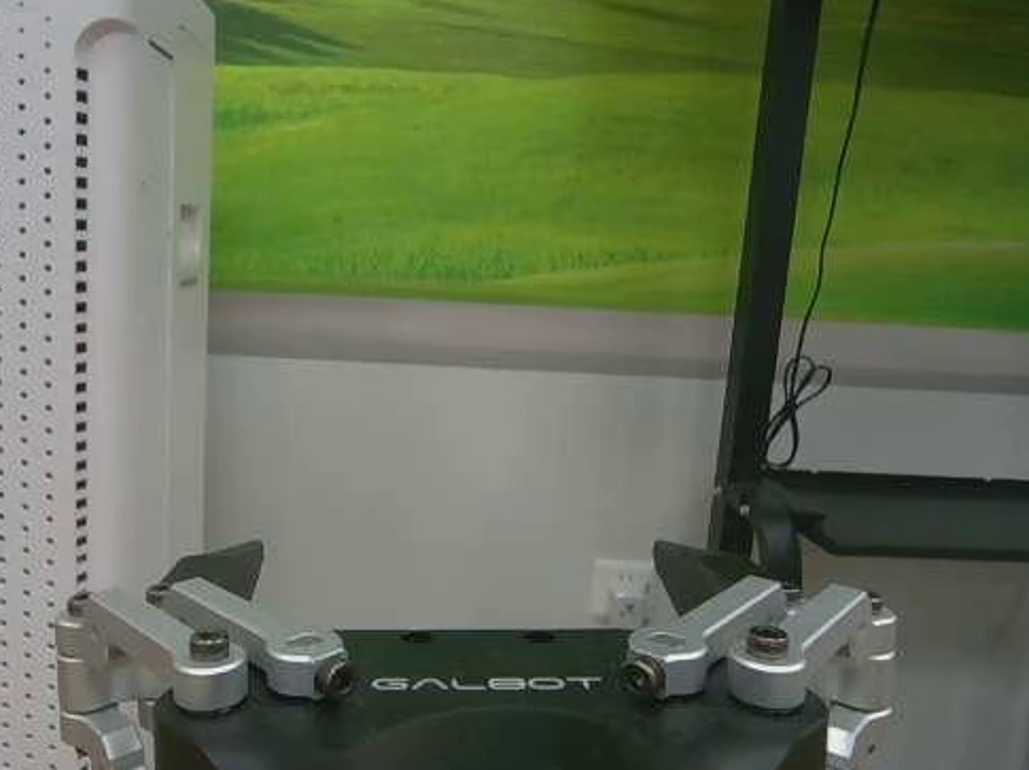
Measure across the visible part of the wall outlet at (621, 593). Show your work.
Real span ≈ 7.4 cm
Edges: (593, 593), (648, 593)
Span in the image = 648 - 593 = 55 px
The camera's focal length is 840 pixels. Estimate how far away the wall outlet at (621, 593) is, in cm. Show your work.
Distance = focal length · real span / span in the image = 840 · 7.4 / 55 = 113.0 cm
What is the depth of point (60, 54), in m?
0.536
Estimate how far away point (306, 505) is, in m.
1.133
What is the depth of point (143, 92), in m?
0.582
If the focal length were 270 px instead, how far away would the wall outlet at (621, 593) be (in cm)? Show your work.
Distance = focal length · real span / span in the image = 270 · 7.4 / 55 = 36.3 cm
